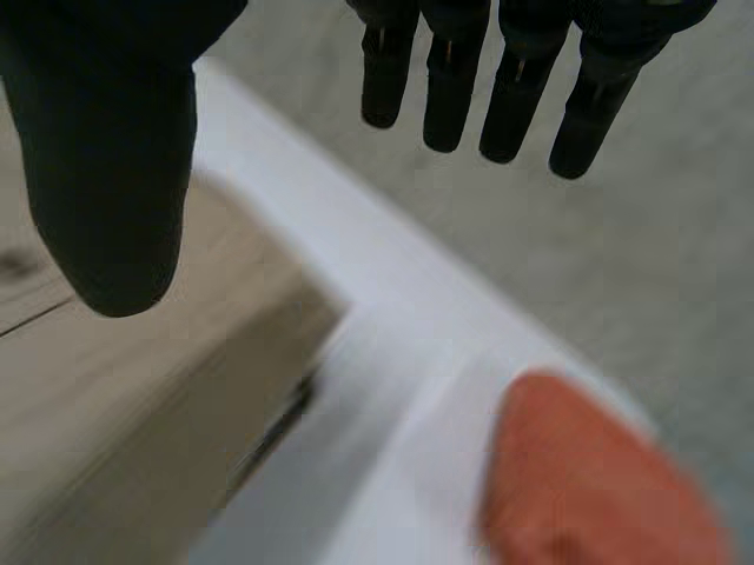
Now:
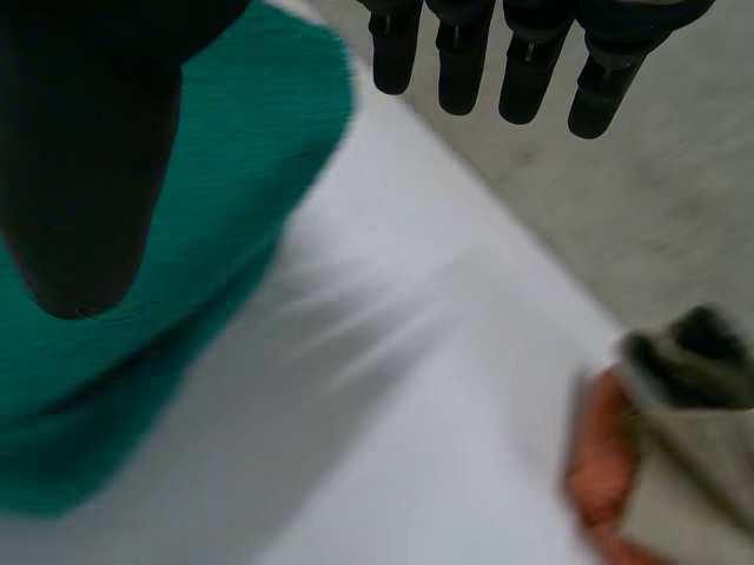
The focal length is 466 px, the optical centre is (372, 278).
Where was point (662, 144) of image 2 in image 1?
[539, 140]
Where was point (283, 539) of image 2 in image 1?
out of view
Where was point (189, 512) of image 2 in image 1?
out of view
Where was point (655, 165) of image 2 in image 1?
[536, 162]
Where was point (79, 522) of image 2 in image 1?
out of view
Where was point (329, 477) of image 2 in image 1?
out of view
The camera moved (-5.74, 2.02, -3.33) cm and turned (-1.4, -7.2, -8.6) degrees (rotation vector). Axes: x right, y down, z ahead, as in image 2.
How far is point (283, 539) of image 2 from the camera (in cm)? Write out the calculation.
In image 1: out of view, so can't triangulate
Depth by eye ≈ 17.7 cm
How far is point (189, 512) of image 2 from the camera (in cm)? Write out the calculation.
In image 1: out of view, so can't triangulate
Depth by eye ≈ 16.4 cm
